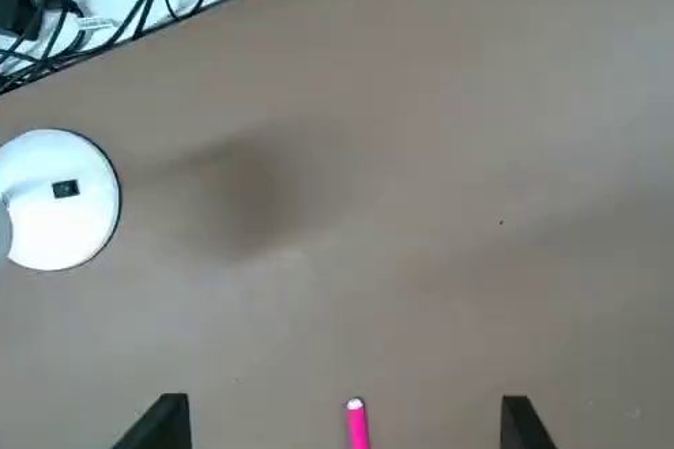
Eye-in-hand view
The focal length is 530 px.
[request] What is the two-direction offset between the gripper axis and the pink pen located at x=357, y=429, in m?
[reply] left 0.016 meters, down 0.182 meters
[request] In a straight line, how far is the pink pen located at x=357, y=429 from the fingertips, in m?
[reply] 0.376 meters
